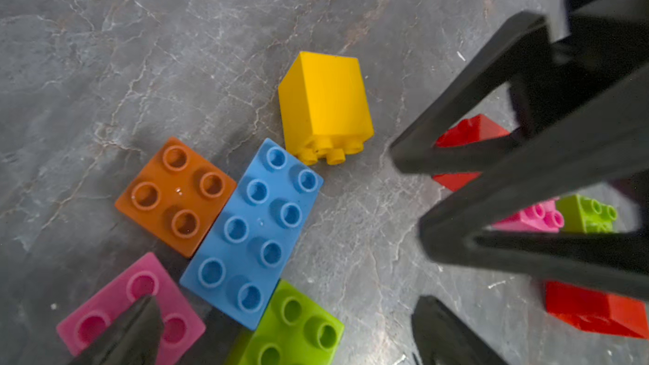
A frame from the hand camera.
Operator: Horizontally in the photo, is the path from the blue brick @ column 254, row 232 to the pink brick @ column 138, row 284 to the right or to the left?
Robot: left
Operator: Please say whether the orange brick @ column 176, row 195 appears left or right of the yellow brick @ column 325, row 101 in the photo.
Robot: left
Operator: Moving the pink brick @ column 138, row 284 horizontally to reach the long lime brick @ column 278, row 356: right or left?
Robot: right
Operator: Assuming the orange brick @ column 176, row 195 stays put, should the yellow brick @ column 325, row 101 be carried down or up in the picture to reach it?
Robot: down
Operator: Which is it in the photo: is the long lime brick @ column 278, row 356 up or down from the yellow brick @ column 325, row 101?
Robot: down
